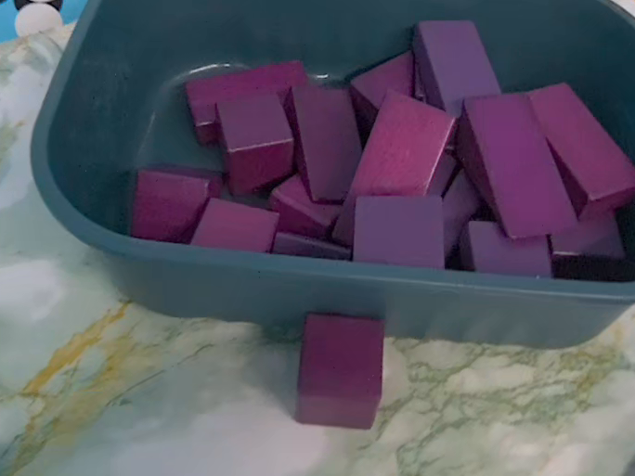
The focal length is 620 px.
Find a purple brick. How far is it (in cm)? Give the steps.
Position in the image: (344, 344)
Opposite edges: (300, 367), (382, 375)
Span in the image = sqrt((382 - 300)**2 + (375 - 367)**2) = 82 px
True span ~ 2.9 cm
Depth = focal length * true span / span in the image = 620 * 2.9 / 82 = 21.9 cm
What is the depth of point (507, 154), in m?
0.248
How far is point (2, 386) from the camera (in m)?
0.230
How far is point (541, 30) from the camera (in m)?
0.307
